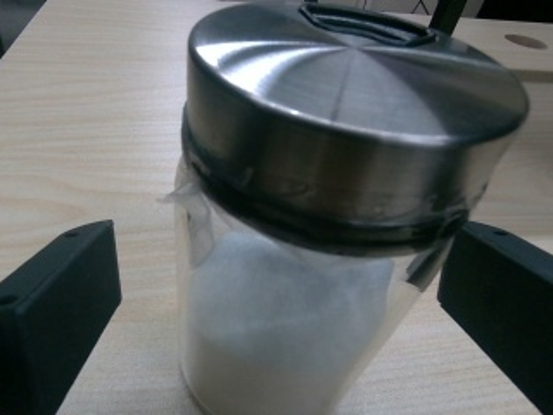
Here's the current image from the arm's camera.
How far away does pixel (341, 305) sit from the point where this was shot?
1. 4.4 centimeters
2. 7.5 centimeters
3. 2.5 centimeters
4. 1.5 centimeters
2. 7.5 centimeters
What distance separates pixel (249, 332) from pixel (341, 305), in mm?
21 millimeters
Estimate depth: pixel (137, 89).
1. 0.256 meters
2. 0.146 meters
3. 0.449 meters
1. 0.256 meters
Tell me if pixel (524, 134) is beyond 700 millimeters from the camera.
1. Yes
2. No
2. No
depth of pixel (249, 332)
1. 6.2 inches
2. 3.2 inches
2. 3.2 inches
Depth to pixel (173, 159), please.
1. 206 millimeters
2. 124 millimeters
1. 206 millimeters
